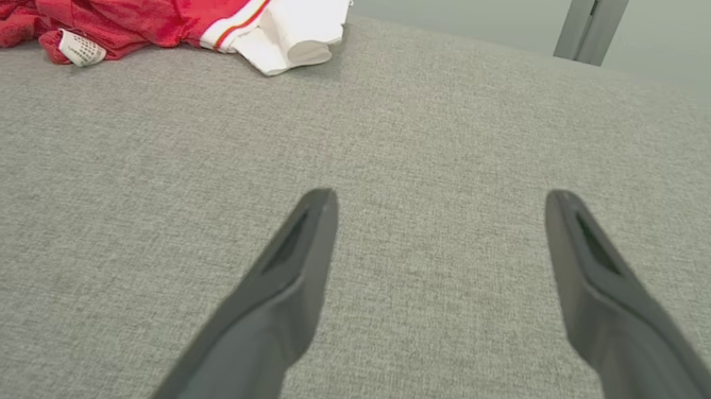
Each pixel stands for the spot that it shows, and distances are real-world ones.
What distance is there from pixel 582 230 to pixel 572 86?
33.0 centimetres

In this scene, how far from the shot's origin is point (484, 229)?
243 mm

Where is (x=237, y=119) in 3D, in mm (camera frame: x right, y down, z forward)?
(-63, -44, 293)

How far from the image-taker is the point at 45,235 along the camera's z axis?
0.735 feet

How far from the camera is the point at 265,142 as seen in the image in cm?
27.8

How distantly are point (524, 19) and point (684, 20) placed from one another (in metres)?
0.223

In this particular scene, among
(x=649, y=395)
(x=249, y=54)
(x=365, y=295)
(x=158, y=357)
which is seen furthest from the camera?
(x=249, y=54)

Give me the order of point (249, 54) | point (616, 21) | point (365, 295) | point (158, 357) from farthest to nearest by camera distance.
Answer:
point (616, 21), point (249, 54), point (365, 295), point (158, 357)

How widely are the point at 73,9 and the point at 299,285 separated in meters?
0.303

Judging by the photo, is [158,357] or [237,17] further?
[237,17]

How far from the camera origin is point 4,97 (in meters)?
0.297

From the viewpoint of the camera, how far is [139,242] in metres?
0.224

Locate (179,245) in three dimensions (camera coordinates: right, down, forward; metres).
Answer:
(-0.072, 0.019, 0.225)

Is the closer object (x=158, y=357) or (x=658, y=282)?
(x=158, y=357)

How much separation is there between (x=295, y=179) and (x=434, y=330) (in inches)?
3.99

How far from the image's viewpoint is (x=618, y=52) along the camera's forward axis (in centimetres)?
70.1

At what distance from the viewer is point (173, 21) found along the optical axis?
1.140ft

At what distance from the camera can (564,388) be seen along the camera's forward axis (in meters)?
0.189

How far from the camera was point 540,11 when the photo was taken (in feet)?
2.245

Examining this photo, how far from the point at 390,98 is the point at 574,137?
119 millimetres

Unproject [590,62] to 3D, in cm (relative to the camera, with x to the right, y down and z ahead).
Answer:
(34.5, -20.3, 71.9)

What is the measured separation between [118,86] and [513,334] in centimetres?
25.4
